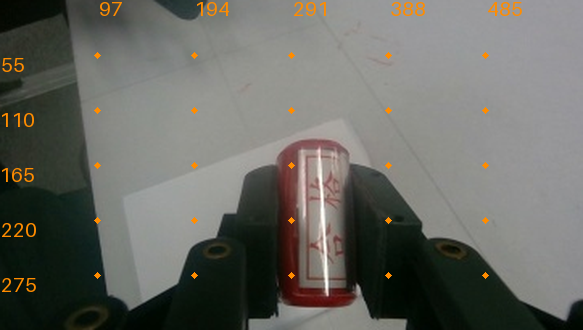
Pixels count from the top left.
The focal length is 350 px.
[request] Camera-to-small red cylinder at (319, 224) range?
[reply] 3.4 in
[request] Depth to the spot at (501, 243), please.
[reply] 7.6 in
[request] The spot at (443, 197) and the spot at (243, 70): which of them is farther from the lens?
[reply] the spot at (243, 70)
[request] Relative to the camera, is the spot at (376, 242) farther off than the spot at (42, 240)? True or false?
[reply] false
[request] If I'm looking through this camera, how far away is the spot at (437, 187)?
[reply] 8.3 in
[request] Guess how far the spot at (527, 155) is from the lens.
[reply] 8.7 in
